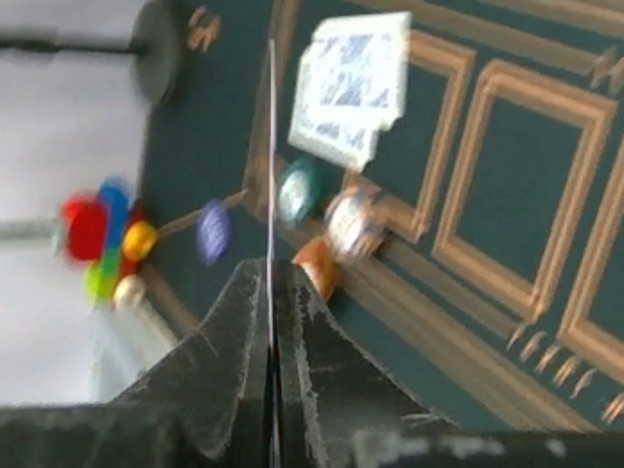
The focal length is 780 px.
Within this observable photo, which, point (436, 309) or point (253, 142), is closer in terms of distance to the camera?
point (436, 309)

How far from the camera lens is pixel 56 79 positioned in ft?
2.572

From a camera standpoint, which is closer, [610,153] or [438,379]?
[610,153]

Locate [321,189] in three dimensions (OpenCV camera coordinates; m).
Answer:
(0.006, -0.031, 0.535)

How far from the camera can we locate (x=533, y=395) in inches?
15.65

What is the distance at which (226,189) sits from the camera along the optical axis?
0.652 metres

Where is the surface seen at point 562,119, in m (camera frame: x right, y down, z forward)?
(0.119, -0.055, 0.372)

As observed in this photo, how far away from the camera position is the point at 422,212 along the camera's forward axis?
1.494 feet

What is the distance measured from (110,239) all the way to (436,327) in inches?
16.65

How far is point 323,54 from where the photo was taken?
525 mm

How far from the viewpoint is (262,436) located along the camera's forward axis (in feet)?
0.255

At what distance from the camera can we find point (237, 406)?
8.2 cm

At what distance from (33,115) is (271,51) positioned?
332 mm

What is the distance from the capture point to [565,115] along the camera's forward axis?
1.215 feet

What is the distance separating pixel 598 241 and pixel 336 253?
200 mm

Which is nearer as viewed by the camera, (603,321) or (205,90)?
(603,321)

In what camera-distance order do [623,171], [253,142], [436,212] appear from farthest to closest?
[253,142] → [436,212] → [623,171]

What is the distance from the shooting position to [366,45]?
488mm

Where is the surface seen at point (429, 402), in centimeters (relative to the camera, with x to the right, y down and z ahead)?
(6.8, 9.7, 46.2)

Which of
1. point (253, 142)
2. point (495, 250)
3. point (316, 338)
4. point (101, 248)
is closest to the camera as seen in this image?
point (316, 338)

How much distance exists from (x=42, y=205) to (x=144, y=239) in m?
0.147

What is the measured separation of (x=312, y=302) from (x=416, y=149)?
1.131ft

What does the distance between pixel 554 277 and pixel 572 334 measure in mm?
28
